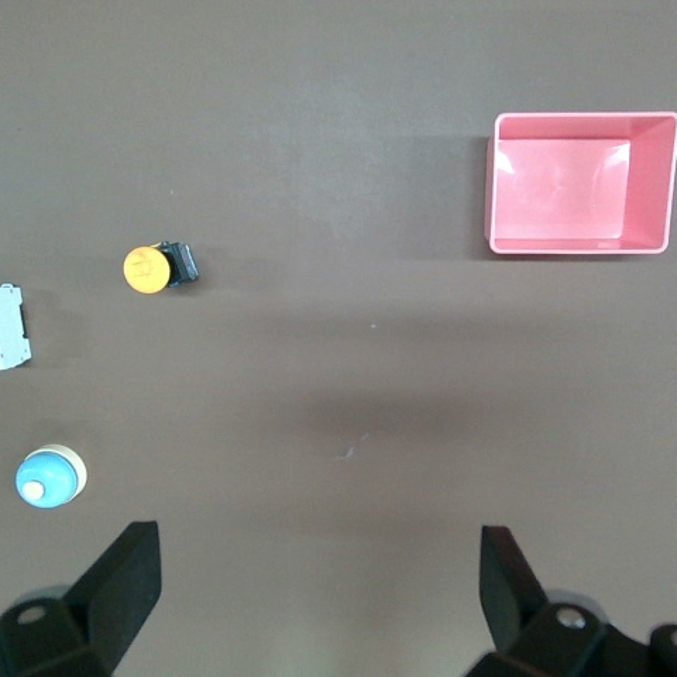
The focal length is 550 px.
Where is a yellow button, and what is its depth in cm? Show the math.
Position in the image: (147, 267)
Edge pixels: (124, 270), (169, 270)
Apparent size = 169 - 124 = 45 px
True size: about 3.7 cm
Depth = focal length * true size / apparent size = 550 * 3.7 / 45 = 45.2 cm
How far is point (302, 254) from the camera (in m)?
0.53
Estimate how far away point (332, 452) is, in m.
0.57
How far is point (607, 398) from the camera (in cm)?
54.3
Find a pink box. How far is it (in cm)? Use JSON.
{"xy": [578, 182], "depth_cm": 50.0}
